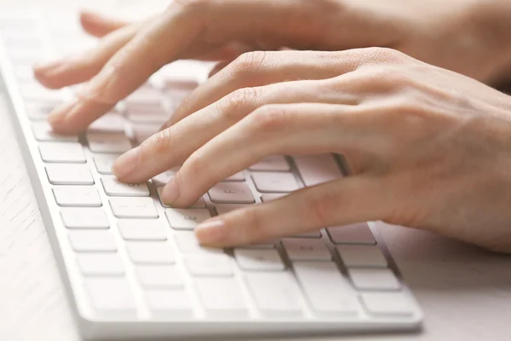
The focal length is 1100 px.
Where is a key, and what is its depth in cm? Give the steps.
Position in the image: (326, 288)
Opposite edges: (295, 262), (356, 313)
Size in pixels = √((356 − 295)² + (313 − 262)²) = 80 px
Physical size ≈ 2.4 cm
Depth = focal length × physical size / size in pixels = 1100 × 2.4 / 80 = 33.0 cm
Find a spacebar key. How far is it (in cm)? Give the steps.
Position in the image: (317, 169)
Opposite edges: (296, 166), (341, 173)
Size in pixels = √((341 − 296)² + (173 − 166)²) = 46 px
Physical size ≈ 1.7 cm
Depth = focal length × physical size / size in pixels = 1100 × 1.7 / 46 = 40.7 cm
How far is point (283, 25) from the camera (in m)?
0.420
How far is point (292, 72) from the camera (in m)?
0.382
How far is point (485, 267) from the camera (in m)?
0.368
